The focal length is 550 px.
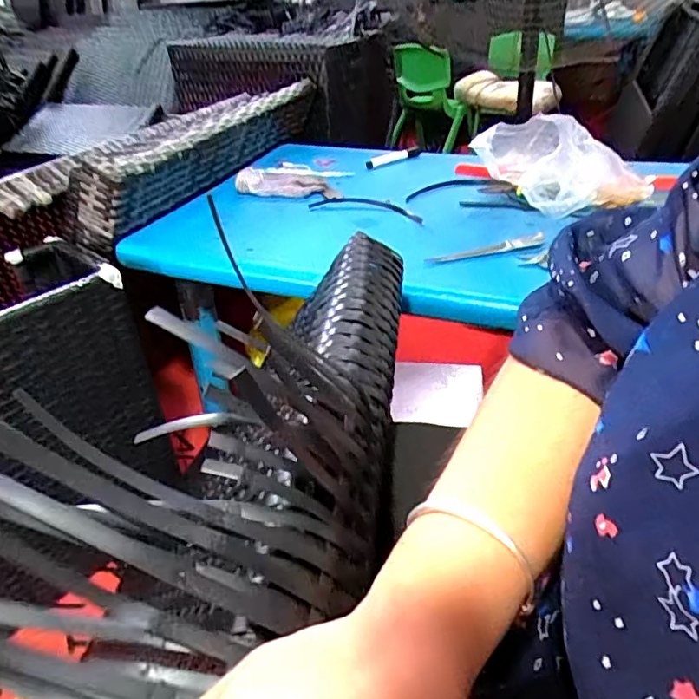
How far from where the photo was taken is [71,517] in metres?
0.23

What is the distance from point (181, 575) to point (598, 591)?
170 millimetres

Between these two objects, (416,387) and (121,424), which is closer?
(121,424)

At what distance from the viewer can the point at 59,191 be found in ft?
2.96

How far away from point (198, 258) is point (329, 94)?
30.38 inches

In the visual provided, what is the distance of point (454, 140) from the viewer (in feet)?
8.64

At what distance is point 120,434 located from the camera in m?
0.90

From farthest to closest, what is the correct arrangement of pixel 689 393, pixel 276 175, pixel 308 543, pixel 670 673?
pixel 276 175 > pixel 308 543 > pixel 689 393 > pixel 670 673

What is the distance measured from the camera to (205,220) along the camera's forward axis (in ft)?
3.27

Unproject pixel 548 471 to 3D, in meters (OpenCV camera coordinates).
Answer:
(0.099, 0.061, 0.273)

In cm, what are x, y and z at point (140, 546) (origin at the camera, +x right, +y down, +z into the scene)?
(-9.1, 8.5, 23.8)

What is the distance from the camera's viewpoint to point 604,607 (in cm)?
20.6

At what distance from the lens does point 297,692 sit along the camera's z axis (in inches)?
7.36

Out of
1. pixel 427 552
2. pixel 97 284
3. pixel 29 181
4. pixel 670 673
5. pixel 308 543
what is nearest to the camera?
pixel 670 673

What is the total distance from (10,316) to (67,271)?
0.672ft

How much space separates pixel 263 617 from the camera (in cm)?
24.4

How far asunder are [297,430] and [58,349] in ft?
1.98

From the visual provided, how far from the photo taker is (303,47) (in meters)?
1.33

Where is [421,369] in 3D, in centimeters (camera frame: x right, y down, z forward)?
(18.6, 5.3, 142.8)

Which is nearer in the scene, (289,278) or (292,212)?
(289,278)

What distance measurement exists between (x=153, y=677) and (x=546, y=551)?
0.18 meters

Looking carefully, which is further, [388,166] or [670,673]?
[388,166]

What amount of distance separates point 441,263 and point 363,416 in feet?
1.45
